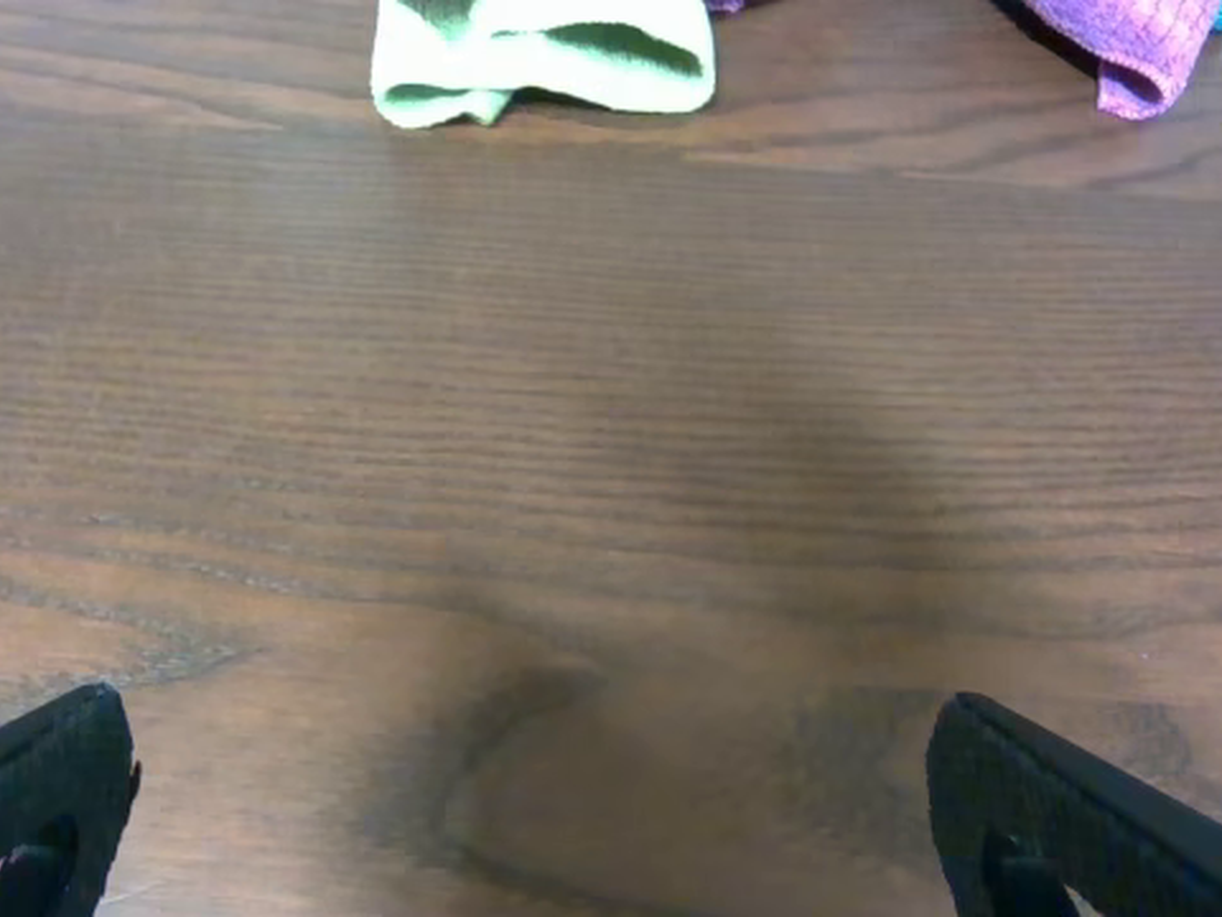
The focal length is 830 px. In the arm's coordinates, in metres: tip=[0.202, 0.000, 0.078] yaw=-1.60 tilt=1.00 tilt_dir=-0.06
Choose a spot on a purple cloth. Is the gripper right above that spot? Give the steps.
Purple cloth: pixel (1141, 36)
Going straight down, the gripper lands at: (502, 858)
Offset right in the image ≈ 0.221 m
Offset up in the image ≈ 0.261 m
Image right, in the arm's axes = (cos(yaw), sin(yaw)) = (cos(-1.60), sin(-1.60)) = (-0.029, -1.000)
Image up, in the arm's axes = (-sin(yaw), cos(yaw)) = (1.000, -0.029)
Move = offset right * image right + offset up * image up = 0.221 * (-0.029, -1.000) + 0.261 * (1.000, -0.029) = (0.255, -0.229) m
New position = tip + move = (0.202, 0.000) + (0.255, -0.229) = (0.457, -0.229) m
Distance to move = sqrt(0.255^2 + (-0.229)^2) = 0.343 m
Lined up (within 0.02 m)? 0.343 >= 0.02, so no
